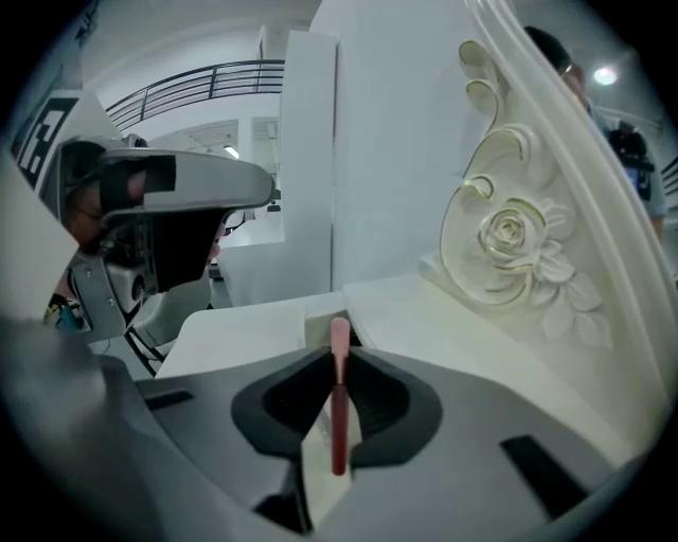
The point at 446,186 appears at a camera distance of twenty-one centimetres.
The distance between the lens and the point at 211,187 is seven centimetres.
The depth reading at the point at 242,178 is eight centimetres.
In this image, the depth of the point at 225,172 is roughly seven centimetres.
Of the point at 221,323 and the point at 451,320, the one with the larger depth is the point at 221,323.
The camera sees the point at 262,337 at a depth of twenty-two centimetres.
